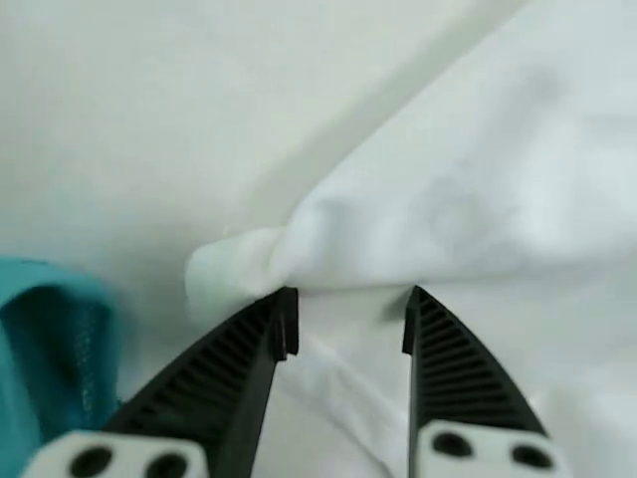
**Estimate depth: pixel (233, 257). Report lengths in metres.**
around 0.119 meters

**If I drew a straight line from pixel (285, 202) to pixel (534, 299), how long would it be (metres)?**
around 0.077 meters

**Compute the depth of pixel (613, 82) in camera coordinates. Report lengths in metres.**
around 0.104 meters

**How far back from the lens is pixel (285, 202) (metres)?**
around 0.115 meters

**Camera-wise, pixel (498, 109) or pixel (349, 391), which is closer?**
pixel (498, 109)

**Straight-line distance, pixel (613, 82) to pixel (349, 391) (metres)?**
around 0.111 meters

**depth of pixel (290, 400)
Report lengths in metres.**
around 0.147 meters

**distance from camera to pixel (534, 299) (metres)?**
around 0.130 meters

